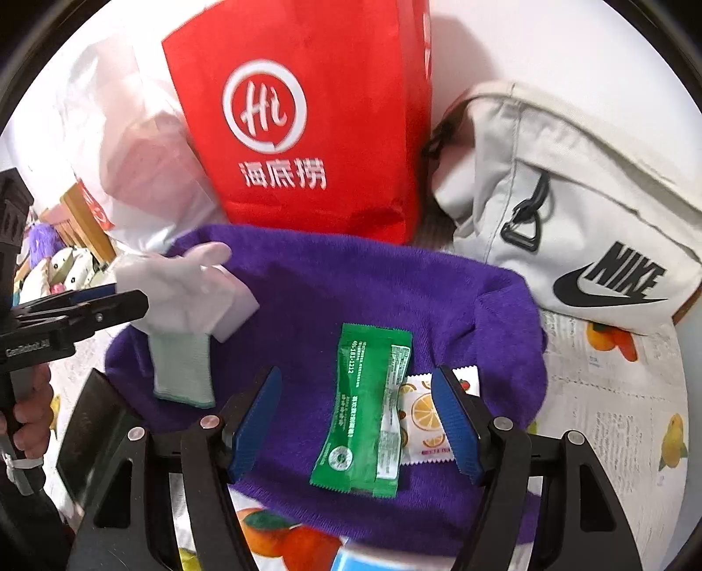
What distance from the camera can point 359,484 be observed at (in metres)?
0.14

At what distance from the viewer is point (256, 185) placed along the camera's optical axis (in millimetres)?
236

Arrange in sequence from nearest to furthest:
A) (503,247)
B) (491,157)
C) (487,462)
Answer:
(487,462)
(491,157)
(503,247)

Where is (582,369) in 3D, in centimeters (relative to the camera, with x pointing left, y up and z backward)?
(-19.9, -6.3, -17.1)

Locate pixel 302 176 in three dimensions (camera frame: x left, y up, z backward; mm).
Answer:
(47, 105, -212)

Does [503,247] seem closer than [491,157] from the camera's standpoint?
No

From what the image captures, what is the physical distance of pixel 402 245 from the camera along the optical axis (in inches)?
9.45

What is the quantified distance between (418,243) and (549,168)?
153 mm

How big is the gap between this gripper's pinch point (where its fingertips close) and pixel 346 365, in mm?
63

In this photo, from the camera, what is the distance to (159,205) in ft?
0.80

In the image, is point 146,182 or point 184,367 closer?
point 184,367

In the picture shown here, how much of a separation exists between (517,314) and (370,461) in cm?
14.3

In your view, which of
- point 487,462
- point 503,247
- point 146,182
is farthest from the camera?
point 146,182

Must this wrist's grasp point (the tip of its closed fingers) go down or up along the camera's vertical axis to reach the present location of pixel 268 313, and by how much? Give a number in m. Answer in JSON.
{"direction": "up", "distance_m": 0.023}

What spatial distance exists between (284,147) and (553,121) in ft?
0.69

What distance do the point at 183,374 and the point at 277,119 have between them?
216mm

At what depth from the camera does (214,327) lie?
190 millimetres

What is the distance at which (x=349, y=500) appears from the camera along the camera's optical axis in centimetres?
13.3

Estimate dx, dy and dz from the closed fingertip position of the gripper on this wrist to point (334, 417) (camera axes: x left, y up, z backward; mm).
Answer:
(16, -43, -39)

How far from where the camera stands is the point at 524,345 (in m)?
0.15

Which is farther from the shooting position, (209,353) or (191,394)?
(209,353)

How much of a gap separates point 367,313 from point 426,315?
48 millimetres

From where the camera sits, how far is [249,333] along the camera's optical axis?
8.60 inches

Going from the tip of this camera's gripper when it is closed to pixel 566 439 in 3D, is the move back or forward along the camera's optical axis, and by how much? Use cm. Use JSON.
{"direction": "back", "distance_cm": 7.2}

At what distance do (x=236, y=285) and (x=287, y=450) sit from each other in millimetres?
129

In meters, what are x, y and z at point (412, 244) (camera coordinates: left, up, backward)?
(-0.054, 0.053, -0.256)

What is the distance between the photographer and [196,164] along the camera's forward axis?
0.27m
